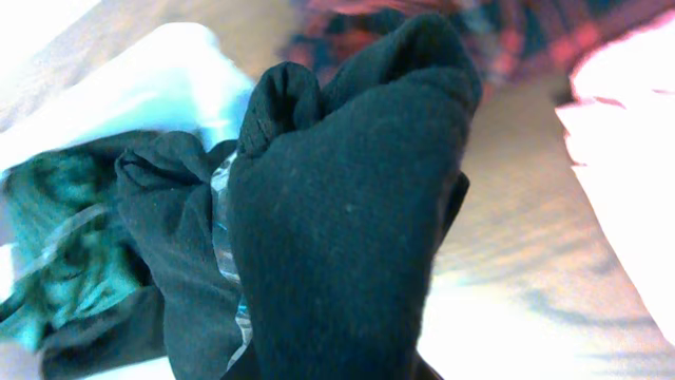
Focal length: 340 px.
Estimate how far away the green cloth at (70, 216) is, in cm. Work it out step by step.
Actual span ≈ 18.0 cm
Endpoints: (70, 150), (70, 320)
Span in the image = 320 − 150 = 170 px
Distance = focal length × actual span ÷ span in the image = 340 × 18.0 ÷ 170 = 36.0 cm
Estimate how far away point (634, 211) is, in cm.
23.5
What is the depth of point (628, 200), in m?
0.237
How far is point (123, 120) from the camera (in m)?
0.339
